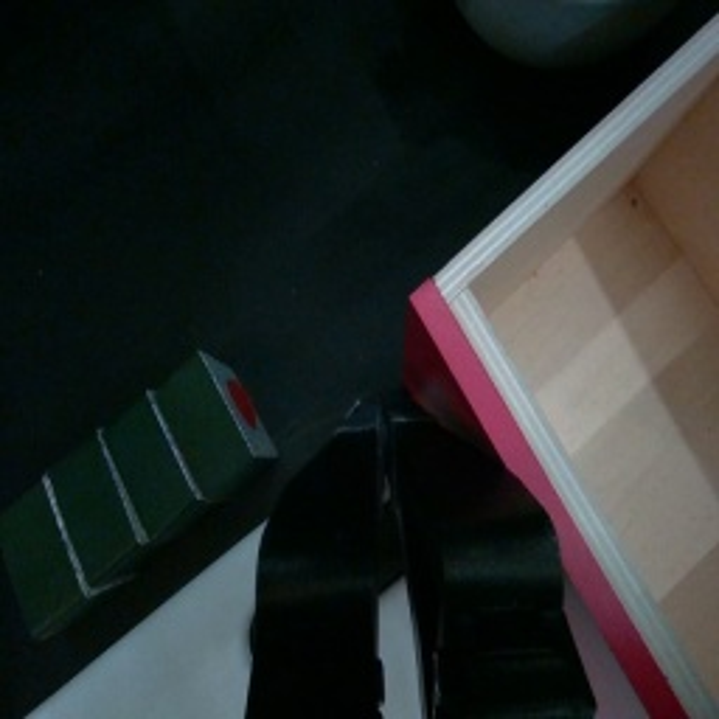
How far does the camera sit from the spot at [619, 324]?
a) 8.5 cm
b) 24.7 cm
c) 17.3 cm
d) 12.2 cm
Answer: c
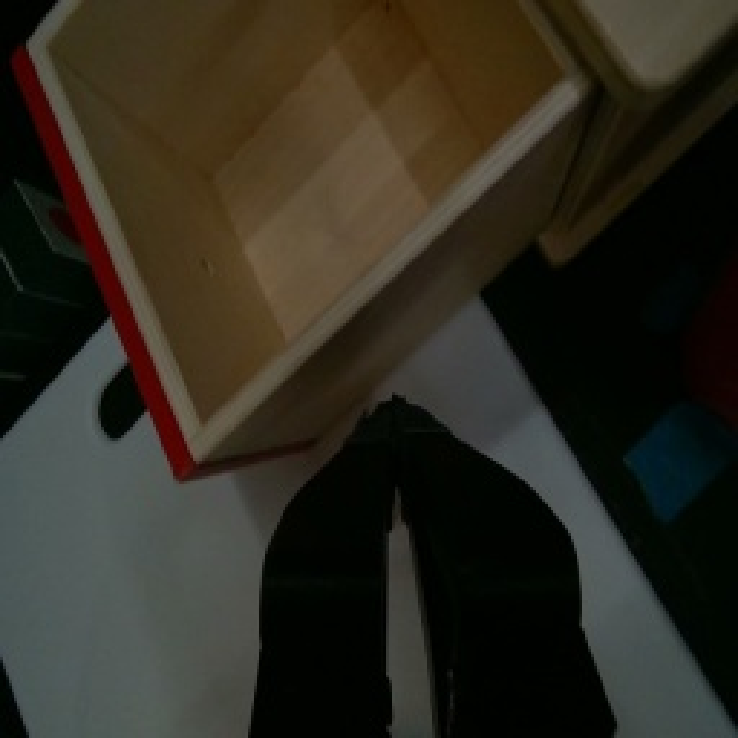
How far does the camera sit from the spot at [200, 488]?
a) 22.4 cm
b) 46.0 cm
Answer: a
